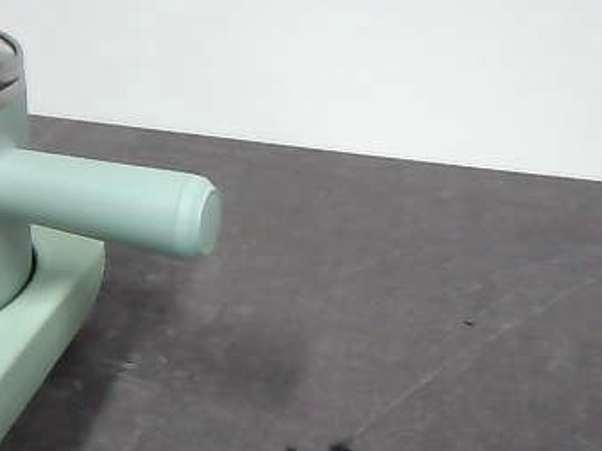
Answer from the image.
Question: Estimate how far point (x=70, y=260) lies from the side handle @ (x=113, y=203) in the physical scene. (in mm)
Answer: 88mm

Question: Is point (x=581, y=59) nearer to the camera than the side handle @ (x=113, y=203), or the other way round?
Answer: The side handle @ (x=113, y=203)

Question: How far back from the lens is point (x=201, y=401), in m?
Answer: 0.375m

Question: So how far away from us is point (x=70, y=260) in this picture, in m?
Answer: 0.370m

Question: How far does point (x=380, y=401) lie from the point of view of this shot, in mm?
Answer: 388mm

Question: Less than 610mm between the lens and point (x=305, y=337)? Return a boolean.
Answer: True

